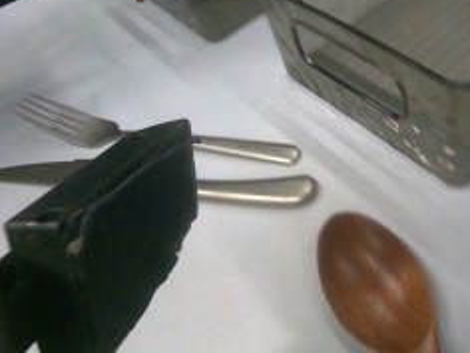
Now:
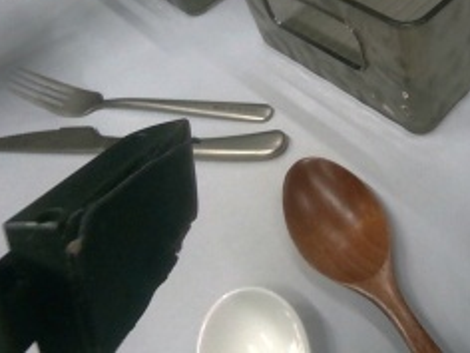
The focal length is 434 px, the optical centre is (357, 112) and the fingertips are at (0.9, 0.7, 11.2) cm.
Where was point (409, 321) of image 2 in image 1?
out of view
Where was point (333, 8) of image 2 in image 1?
[375, 57]
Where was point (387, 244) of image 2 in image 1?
[430, 312]
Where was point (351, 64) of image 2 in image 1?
[389, 112]
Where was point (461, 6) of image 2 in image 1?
out of view
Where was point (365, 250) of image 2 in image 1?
[406, 317]
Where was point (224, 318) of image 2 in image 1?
out of view
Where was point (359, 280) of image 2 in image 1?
[400, 351]
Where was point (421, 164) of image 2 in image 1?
[459, 221]
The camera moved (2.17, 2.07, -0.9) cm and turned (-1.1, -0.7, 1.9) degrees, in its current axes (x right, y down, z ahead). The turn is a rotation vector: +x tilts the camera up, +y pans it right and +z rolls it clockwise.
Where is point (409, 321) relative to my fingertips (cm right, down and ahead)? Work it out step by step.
In image 1: out of view, so can't triangulate
Estimated depth ≈ 16.7 cm
Right of the camera = (x − centre x) × depth ÷ focal length = (409 − 357) × 16.7 ÷ 434 = 2.0 cm
Down from the camera = (y − centre y) × depth ÷ focal length = (321 − 112) × 16.7 ÷ 434 = 8.0 cm
Offset = (right, down, depth) − fingertips = (2.0, 8.0, 16.7) − (0.9, 0.7, 11.2) = (1.1, 7.3, 5.5) cm
If I closed now, would that point be between the fingertips? no
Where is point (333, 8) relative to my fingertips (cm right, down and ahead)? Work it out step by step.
In image 1: (375, 57)
Lens distortion: small
Without the rotation = (375, 57) rotated by (1.1, 0.7, -1.9) degrees = (378, 48)
Parallax in x = 378 − 333 = 45 px
Pixels from centre = 378 − 357 = 21 px
Depth = (focal length × move right − pixels from centre × move ahead) ÷ parallax = (434 × 2.17 − 21 × (-0.9)) ÷ 45 = (941.78 − (-18.9)) ÷ 45 = 960.68 ÷ 45 = 21.3 cm
Right of the camera = (x − centre x) × depth ÷ focal length = (333 − 357) × 21.3 ÷ 434 = -1.2 cm
Down from the camera = (y − centre y) × depth ÷ focal length = (8 − 112) × 21.3 ÷ 434 = -5.1 cm
Offset = (right, down, depth) − fingertips = (-1.2, -5.1, 21.3) − (0.9, 0.7, 11.2) = (-2.1, -5.8, 10.1) cm
If I closed now, would that point be between the fingertips? no
